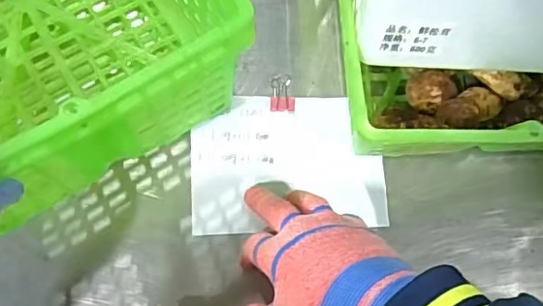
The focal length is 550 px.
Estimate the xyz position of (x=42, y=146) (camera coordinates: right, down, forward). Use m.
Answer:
(-0.116, -0.003, 0.276)

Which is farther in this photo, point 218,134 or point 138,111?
point 218,134

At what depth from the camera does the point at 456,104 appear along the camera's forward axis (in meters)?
0.37

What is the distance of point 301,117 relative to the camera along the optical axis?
1.426ft

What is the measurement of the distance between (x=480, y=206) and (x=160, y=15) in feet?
0.93

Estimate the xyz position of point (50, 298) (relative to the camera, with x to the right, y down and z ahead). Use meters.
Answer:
(-0.158, 0.105, 0.391)

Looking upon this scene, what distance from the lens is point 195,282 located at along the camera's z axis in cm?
40.1

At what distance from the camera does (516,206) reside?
42.4 cm

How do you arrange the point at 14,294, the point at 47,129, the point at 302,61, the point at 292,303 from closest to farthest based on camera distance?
the point at 47,129, the point at 292,303, the point at 14,294, the point at 302,61

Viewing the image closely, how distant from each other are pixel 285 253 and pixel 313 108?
0.506ft

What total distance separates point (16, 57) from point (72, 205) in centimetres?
11.4

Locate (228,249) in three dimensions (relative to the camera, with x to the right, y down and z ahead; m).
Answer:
(-0.032, 0.072, 0.406)

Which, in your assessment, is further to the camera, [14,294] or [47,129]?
[14,294]

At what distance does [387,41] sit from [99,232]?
0.25 metres

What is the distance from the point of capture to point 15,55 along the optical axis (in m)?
0.39

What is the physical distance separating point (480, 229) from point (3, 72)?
1.208 ft

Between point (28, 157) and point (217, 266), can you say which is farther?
point (217, 266)

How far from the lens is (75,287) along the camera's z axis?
1.294 feet

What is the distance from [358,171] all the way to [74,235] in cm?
22.0

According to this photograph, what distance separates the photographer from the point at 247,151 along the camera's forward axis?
16.64 inches

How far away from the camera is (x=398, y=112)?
0.40 m

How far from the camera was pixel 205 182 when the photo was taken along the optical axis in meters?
0.41

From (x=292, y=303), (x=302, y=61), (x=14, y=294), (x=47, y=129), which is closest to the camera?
(x=47, y=129)
